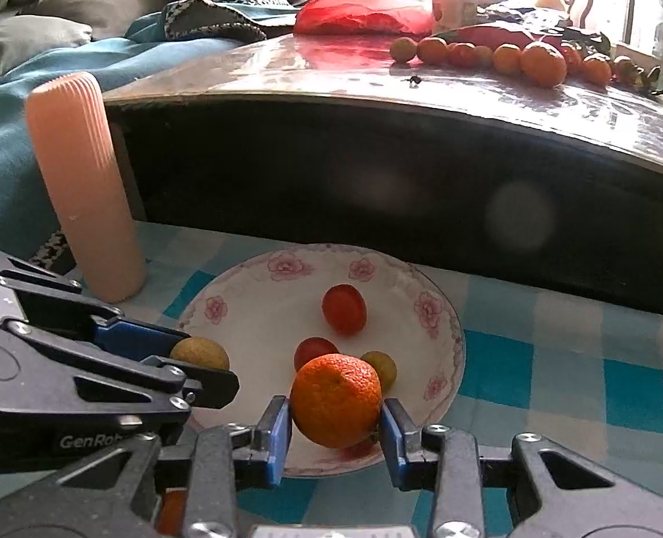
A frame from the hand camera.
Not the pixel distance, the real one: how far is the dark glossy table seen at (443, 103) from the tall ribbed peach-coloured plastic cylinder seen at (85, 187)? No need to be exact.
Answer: 24 cm
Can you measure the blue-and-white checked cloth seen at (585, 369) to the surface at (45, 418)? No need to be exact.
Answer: 29 cm
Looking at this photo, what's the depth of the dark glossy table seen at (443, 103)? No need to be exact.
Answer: 24 cm
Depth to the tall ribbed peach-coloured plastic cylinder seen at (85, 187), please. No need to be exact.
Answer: 25 cm
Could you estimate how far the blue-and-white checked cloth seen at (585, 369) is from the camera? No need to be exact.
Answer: 24 cm
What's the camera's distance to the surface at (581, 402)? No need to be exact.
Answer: 22 cm
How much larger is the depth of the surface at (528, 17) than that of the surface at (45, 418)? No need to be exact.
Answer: 42 cm
